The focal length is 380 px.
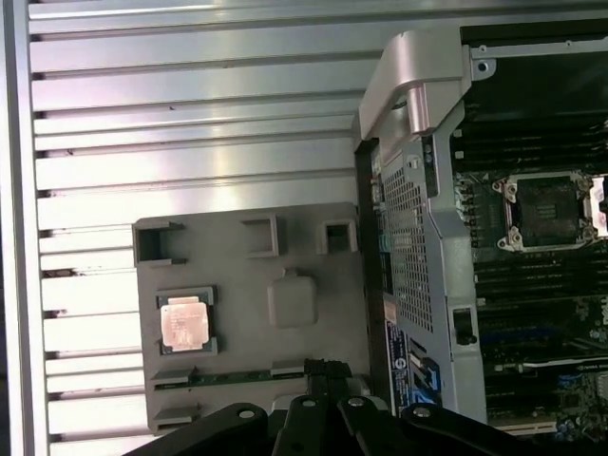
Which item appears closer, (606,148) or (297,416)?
(297,416)

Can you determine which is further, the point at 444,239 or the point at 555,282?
the point at 555,282

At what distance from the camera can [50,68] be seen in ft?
1.224

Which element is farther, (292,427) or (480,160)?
(480,160)

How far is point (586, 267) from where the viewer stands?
1.177 feet

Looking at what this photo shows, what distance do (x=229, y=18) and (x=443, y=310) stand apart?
0.348m

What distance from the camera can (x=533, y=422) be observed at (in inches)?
13.65

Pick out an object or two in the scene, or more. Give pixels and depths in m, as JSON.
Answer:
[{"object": "cpu", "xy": [182, 324], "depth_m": 0.346}]

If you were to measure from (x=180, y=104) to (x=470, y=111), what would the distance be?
277 mm

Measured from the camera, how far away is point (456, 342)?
0.204 meters

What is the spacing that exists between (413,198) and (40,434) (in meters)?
0.408

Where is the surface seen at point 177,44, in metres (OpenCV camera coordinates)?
(-0.128, -0.191, 0.377)

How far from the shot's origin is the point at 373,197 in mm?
349

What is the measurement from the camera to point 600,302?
359 mm

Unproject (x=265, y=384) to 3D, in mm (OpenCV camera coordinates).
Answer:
(-36, 141, 349)

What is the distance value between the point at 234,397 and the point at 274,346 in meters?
0.061

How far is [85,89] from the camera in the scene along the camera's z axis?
0.373 meters

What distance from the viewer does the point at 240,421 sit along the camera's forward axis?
10.2cm
